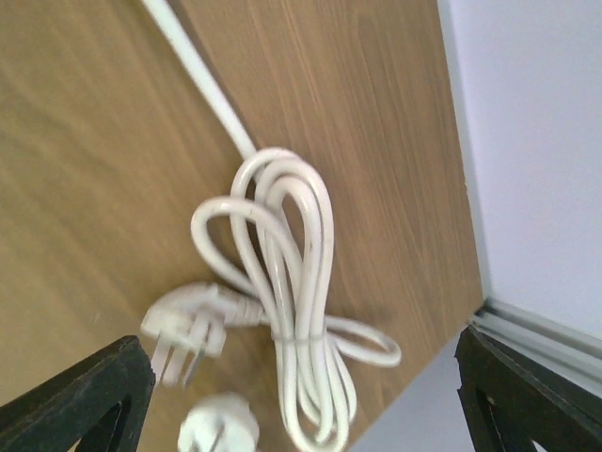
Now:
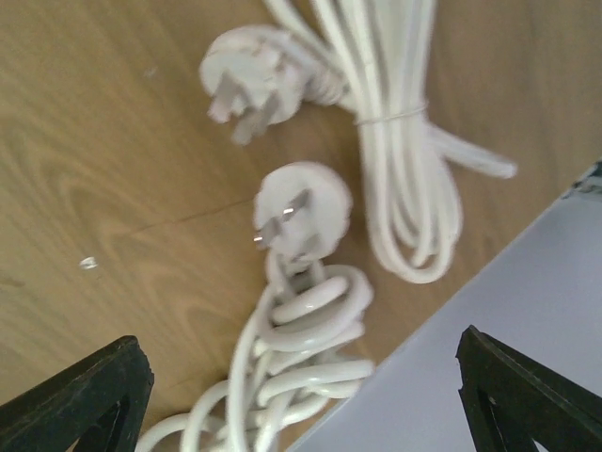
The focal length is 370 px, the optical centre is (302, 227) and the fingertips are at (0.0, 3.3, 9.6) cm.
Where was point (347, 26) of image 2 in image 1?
[265, 271]
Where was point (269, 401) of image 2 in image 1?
out of view
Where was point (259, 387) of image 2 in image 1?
out of view
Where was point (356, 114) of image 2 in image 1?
[273, 331]
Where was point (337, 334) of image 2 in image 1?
out of view
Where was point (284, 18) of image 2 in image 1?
[214, 264]
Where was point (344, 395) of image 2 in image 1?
out of view
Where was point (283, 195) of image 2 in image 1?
[202, 431]
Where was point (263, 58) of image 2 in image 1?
[194, 333]
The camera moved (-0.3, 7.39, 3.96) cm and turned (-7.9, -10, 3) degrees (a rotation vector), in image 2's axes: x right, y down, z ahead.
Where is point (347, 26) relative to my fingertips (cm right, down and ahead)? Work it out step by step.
In image 1: (265, 271)
Lens distortion: small
Without the rotation = (265, 271) rotated by (7.9, 10, -3) degrees = (331, 220)
Disparity in y = 220 - 26 = 194 px
Pixels from centre = 220 - 227 = -7 px
Depth = (focal length × move down - pixels from centre × move ahead) / disparity = (370 × 7.39 - (-7) × 3.96) / 194 = (2734.3 - (-27.72)) / 194 = 2762.02 / 194 = 14.2 cm
Right of the camera = (x - centre x) × depth / focal length = (347 - 302) × 14.2 / 370 = 1.7 cm
Down from the camera = (y - centre y) × depth / focal length = (26 - 227) × 14.2 / 370 = -7.7 cm
From the fingertips = (right, down, depth) - fingertips = (1.7, -7.7, 14.2) - (0.0, 3.3, 9.6) = (1.7, -11.0, 4.6) cm
Between the fingers? no
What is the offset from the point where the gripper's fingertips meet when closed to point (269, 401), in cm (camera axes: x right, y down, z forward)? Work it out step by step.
In image 1: out of view, so can't triangulate
Estimated depth ≈ 16.6 cm
Right of the camera = (x - centre x) × depth / focal length = (269 - 302) × 16.6 / 370 = -1.5 cm
Down from the camera = (y - centre y) × depth / focal length = (401 - 227) × 16.6 / 370 = 7.8 cm
From the fingertips = (right, down, depth) - fingertips = (-1.5, 7.8, 16.6) - (0.0, 3.3, 9.6) = (-1.5, 4.5, 7.0) cm
Between the fingers? no
